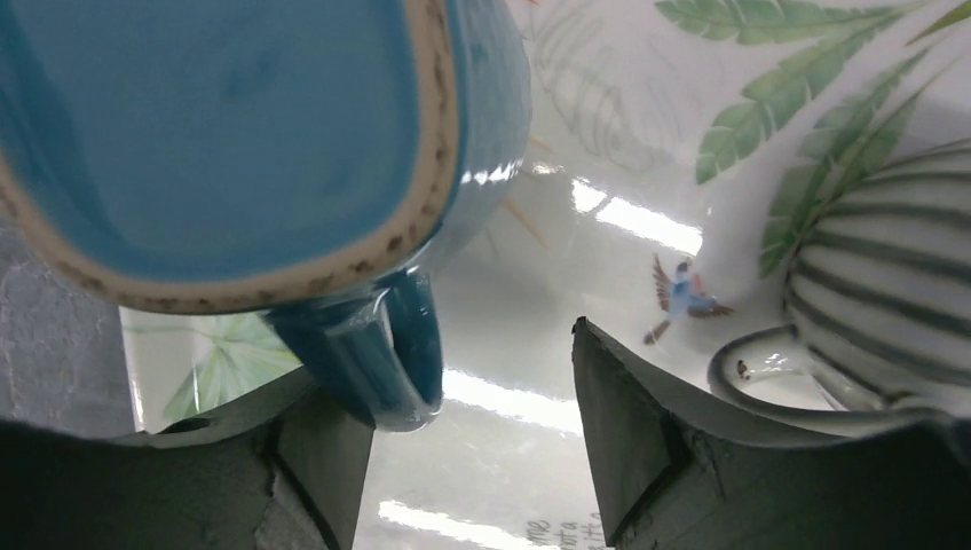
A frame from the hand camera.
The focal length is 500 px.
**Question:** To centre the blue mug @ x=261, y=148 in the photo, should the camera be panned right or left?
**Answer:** left

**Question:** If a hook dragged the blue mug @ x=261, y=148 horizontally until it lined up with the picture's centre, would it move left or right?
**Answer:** right

